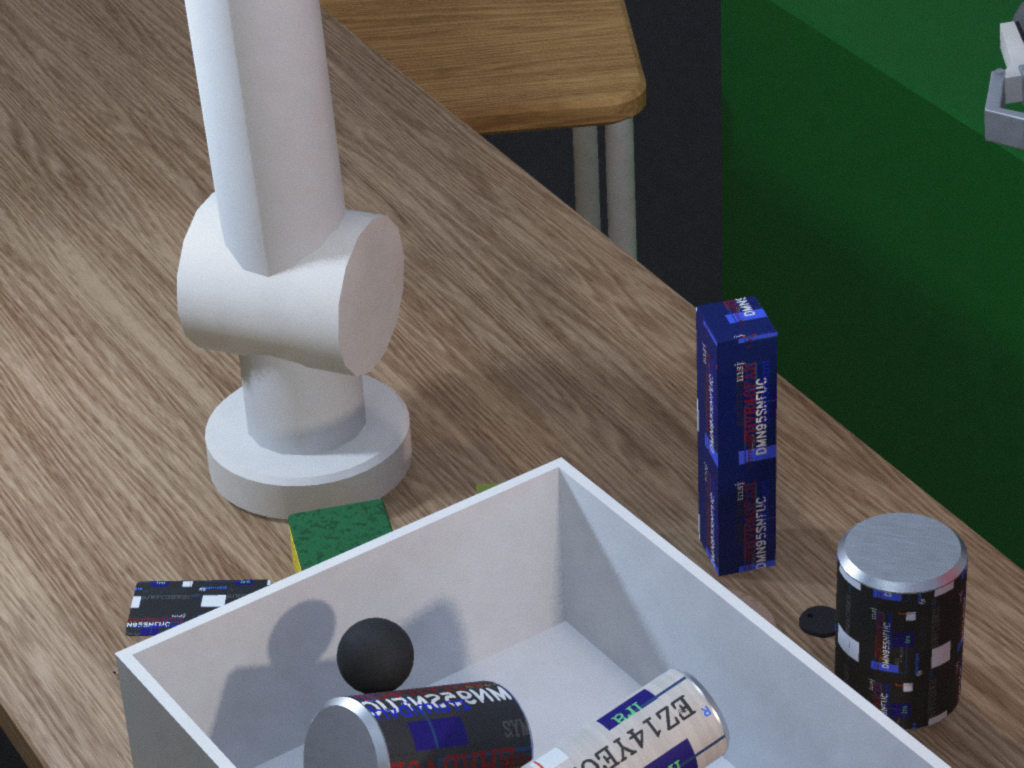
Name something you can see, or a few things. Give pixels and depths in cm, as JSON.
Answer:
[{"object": "can", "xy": [902, 616], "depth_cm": 158.4}, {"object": "key", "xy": [818, 621], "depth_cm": 172.0}]

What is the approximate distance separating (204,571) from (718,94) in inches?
78.67

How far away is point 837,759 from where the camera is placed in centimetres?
151.2

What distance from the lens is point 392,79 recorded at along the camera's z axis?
234.3 centimetres

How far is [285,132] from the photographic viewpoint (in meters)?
1.697

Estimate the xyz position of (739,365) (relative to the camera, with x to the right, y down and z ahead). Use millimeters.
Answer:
(136, -11, 1680)

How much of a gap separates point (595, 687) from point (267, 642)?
0.210 meters

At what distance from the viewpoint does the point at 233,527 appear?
1833mm

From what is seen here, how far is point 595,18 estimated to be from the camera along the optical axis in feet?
9.362

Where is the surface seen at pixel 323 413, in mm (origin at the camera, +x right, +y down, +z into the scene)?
(-122, 19, 1822)

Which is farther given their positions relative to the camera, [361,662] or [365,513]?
[365,513]

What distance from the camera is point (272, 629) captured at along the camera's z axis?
1592 mm

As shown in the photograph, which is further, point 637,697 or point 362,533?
point 362,533

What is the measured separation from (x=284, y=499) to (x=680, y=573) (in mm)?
340

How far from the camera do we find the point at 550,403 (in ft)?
6.348

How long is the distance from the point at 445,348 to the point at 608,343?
0.116 meters

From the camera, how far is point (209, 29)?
5.442 ft
